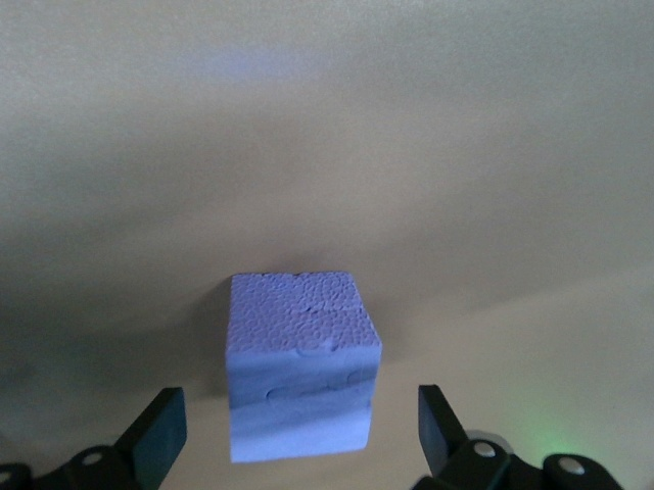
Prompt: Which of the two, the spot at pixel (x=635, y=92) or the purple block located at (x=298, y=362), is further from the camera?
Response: the spot at pixel (x=635, y=92)

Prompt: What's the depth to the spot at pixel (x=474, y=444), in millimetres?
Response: 107 millimetres

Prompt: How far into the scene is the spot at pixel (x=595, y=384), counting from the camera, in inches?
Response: 10.6 inches

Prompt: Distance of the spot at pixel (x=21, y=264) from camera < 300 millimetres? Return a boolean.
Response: true

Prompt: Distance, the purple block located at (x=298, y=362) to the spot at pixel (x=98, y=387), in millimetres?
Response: 129 millimetres

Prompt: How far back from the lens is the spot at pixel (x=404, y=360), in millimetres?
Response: 231 millimetres

